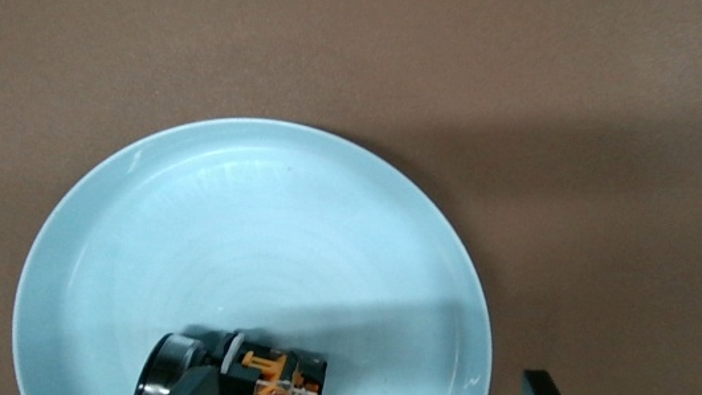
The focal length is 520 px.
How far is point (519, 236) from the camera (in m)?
0.212
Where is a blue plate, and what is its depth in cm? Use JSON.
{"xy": [145, 224], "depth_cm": 20.6}
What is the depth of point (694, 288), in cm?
21.5
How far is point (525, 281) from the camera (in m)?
0.215
